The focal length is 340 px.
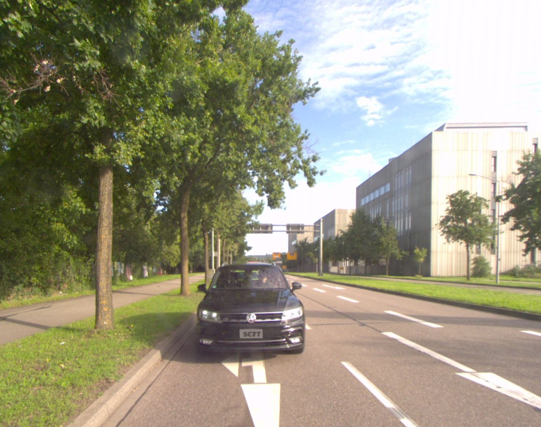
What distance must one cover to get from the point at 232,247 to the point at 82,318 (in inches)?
2228

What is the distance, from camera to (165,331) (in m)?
7.33

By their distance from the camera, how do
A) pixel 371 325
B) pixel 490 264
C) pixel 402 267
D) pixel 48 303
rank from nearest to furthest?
pixel 371 325 → pixel 48 303 → pixel 490 264 → pixel 402 267

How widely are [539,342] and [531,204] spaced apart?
24.8 m

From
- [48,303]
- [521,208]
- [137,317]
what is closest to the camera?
[137,317]

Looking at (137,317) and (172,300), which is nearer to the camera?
(137,317)

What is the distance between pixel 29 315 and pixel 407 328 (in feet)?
35.9

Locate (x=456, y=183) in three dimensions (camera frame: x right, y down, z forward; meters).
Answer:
(29.40, -4.36, 59.23)

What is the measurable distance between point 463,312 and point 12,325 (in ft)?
44.5

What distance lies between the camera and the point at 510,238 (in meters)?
58.5

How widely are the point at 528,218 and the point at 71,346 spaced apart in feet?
100

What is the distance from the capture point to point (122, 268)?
2730 centimetres

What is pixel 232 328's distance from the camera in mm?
4964

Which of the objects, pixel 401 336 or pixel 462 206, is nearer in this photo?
pixel 401 336

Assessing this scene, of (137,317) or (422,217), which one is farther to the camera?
(422,217)

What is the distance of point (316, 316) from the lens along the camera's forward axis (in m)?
10.9

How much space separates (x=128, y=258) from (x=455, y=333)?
2687cm

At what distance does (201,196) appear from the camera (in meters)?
18.7

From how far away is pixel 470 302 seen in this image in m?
12.3

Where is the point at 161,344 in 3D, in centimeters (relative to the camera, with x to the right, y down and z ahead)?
(-219, 259, 631)

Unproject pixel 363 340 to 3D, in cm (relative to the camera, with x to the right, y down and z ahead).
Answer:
(202, 280, 731)

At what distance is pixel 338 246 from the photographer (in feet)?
253

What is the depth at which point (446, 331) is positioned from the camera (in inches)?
324
